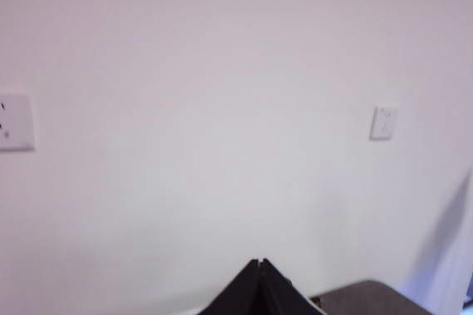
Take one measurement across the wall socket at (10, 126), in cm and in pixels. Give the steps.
True size ≈ 8.7 cm
Endpoints: (10, 93), (10, 150)
Apparent size = 150 - 93 = 57 px
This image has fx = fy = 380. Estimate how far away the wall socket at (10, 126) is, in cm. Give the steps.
Depth = focal length · true size / apparent size = 380 · 8.7 / 57 = 58.0 cm
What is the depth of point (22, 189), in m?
0.626
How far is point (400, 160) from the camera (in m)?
1.151
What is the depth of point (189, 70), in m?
0.718
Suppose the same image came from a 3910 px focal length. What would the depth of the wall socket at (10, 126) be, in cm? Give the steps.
Depth = focal length · true size / apparent size = 3910 · 8.7 / 57 = 596.8 cm
